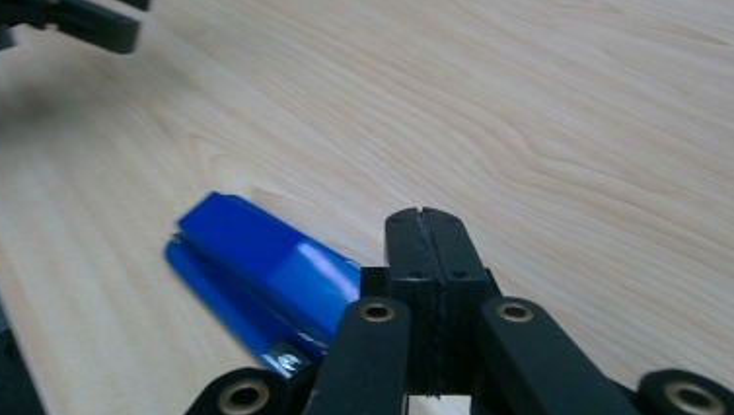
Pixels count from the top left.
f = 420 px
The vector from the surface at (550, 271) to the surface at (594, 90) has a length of 13 cm.
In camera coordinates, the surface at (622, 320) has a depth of 17 cm.
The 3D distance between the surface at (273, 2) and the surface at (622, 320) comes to 36 cm.
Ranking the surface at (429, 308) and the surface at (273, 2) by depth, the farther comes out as the surface at (273, 2).
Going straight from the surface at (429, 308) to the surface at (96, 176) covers 26 cm.
